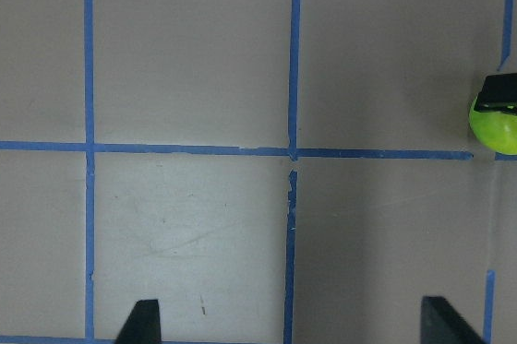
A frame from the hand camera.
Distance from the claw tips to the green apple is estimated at 0.384 meters.
